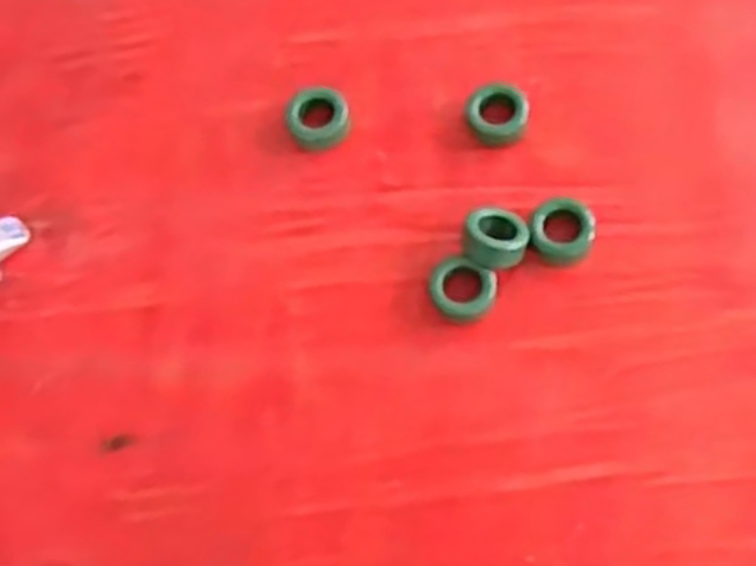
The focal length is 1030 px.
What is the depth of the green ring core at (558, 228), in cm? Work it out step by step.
Endpoints: (561, 197), (561, 267)
Real span ~ 3.3 cm
Apparent span = 267 - 197 = 70 px
Depth = focal length * real span / apparent span = 1030 * 3.3 / 70 = 48.6 cm
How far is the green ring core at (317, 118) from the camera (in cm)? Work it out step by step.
Endpoints: (284, 118), (350, 118)
Real span ~ 3.3 cm
Apparent span = 350 - 284 = 66 px
Depth = focal length * real span / apparent span = 1030 * 3.3 / 66 = 51.5 cm
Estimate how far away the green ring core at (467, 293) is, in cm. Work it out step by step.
Endpoints: (426, 289), (498, 289)
Real span ~ 3.3 cm
Apparent span = 498 - 426 = 72 px
Depth = focal length * real span / apparent span = 1030 * 3.3 / 72 = 47.2 cm
